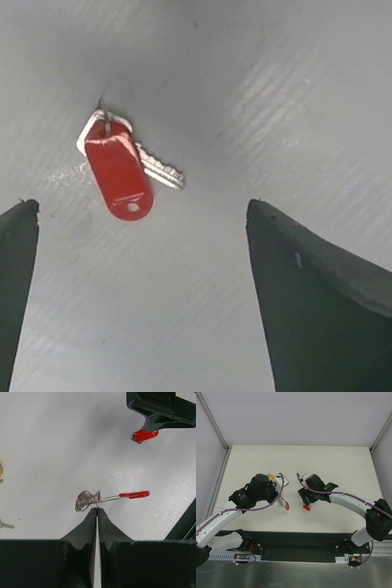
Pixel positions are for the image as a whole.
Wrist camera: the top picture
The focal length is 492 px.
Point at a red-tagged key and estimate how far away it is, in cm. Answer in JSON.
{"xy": [118, 175], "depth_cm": 22.1}
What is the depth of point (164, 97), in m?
0.215
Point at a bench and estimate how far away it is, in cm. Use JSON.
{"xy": [346, 34], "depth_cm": 20.4}
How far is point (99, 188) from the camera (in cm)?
22.8
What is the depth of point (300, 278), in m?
0.098
